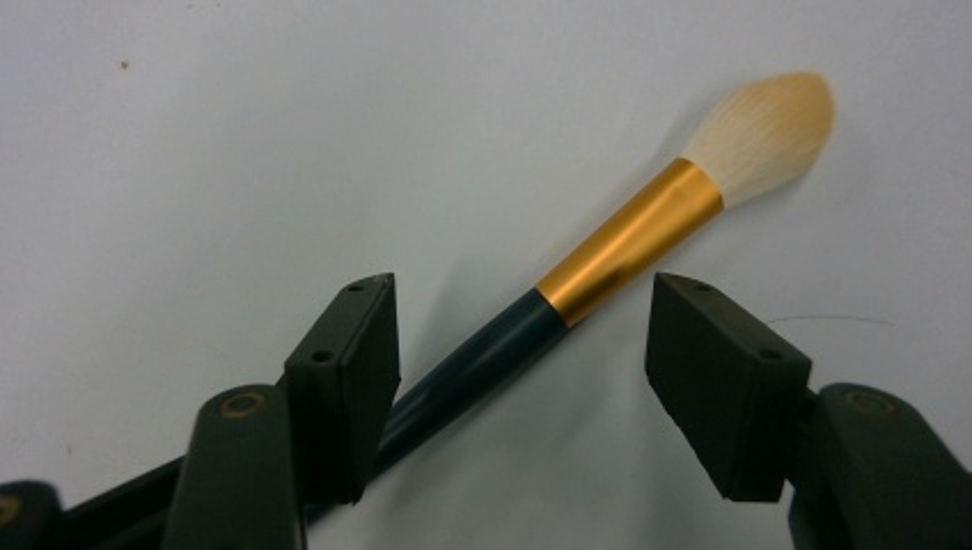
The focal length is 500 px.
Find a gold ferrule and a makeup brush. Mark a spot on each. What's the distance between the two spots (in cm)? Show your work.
Gold ferrule: pixel (677, 202), depth ≈ 11.6 cm
Makeup brush: pixel (757, 143), depth ≈ 11.3 cm
Offset in the image plane ≈ 2.2 cm
Depth offset = 11.6 - 11.3 = 0.3 cm
Total distance = √(offset in the image plane² + depth offset²) = √(2.2² + 0.3²) = 2.2 cm
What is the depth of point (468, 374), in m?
0.12
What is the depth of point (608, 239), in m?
0.12
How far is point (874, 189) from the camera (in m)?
0.12
